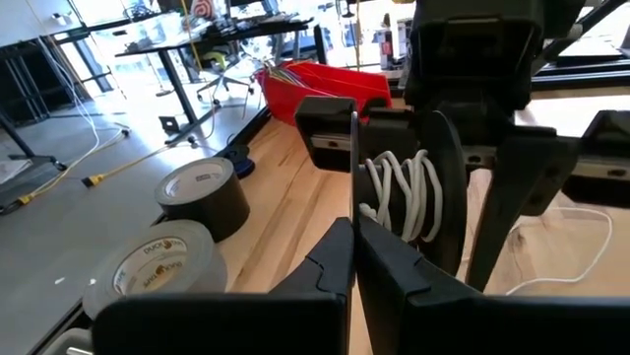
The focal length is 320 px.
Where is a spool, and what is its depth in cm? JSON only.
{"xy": [169, 261], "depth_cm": 38.0}
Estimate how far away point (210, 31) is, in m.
2.249
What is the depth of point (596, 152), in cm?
14.9
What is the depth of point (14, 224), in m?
2.152
